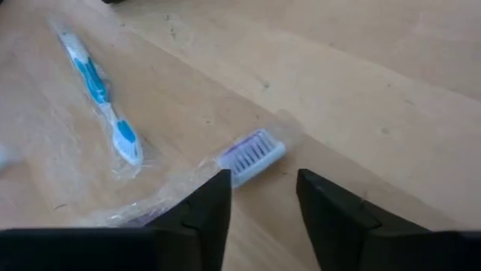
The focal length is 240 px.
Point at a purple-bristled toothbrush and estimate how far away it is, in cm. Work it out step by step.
Pixel: (252, 153)
Edge pixels: (241, 140), (262, 170)
Apparent size = sqrt((262 - 241)^2 + (170 - 140)^2) = 37 px
Physical size ≈ 1.8 cm
Distance from the camera = focal length * physical size / apparent size = 240 * 1.8 / 37 = 11.7 cm
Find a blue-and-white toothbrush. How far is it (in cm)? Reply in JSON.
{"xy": [101, 95], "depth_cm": 16.8}
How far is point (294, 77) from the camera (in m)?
0.123
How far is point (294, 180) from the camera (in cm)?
10.8
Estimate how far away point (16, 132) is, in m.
0.192
